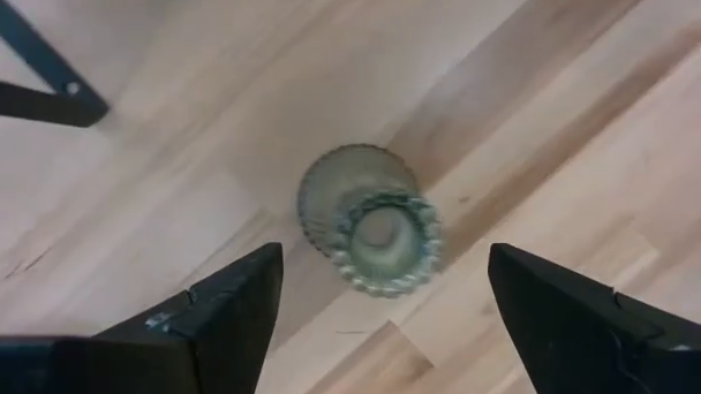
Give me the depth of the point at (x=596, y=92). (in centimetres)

Roughly 22.8 centimetres

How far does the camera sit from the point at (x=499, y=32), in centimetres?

Roughly 22.0 centimetres

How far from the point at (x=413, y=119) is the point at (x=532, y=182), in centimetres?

Roughly 8.5 centimetres

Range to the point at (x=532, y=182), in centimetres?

Roughly 23.2 centimetres

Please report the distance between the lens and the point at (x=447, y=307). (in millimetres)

Roughly 237 millimetres

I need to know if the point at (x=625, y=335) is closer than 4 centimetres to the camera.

Nope

